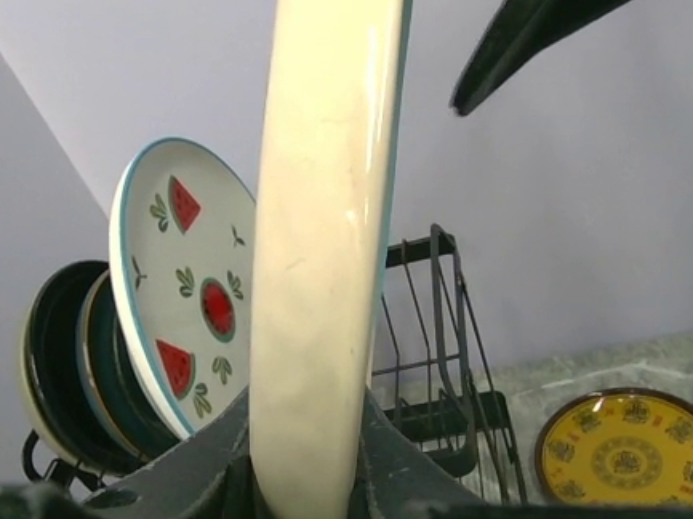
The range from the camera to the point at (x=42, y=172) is 590 mm.
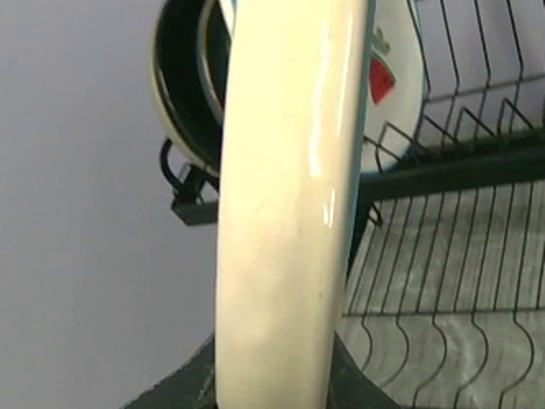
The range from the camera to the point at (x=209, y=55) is 404 mm.
